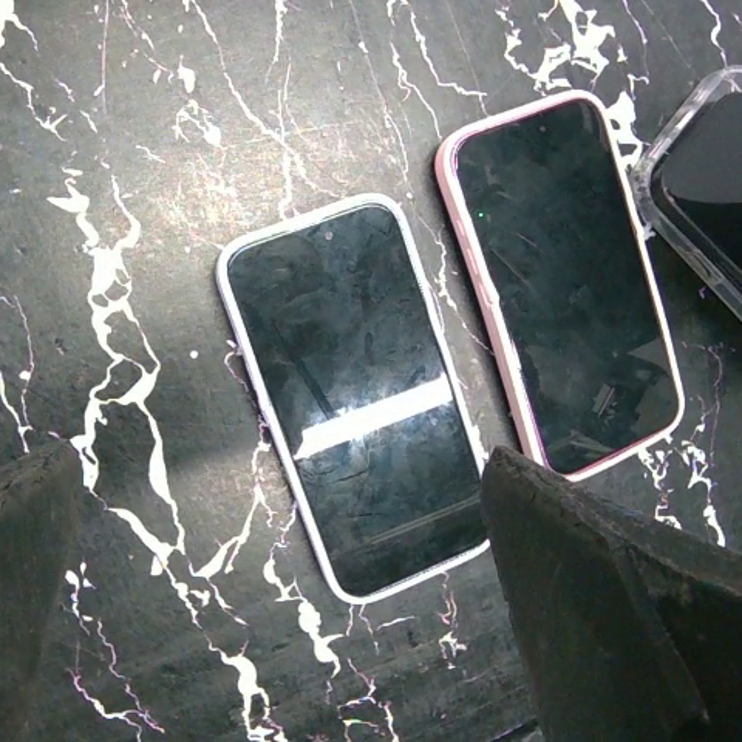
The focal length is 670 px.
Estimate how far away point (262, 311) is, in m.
0.246
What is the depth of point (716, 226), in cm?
28.9
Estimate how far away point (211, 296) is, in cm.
25.3
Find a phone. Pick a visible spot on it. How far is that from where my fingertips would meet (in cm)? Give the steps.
Where the fingertips would meet: pixel (280, 457), depth ≈ 14.9 cm
Phone: pixel (319, 277), depth ≈ 24.9 cm
Forward = object depth - fingertip depth = 24.9 - 14.9 = 10.0 cm
Right of the fingertips ≈ 1.3 cm
Down from the fingertips ≈ -5.5 cm
Total distance = √(forward² + right² + down²) = √(10.0² + 1.3² + (-5.5)²) = 11.5 cm
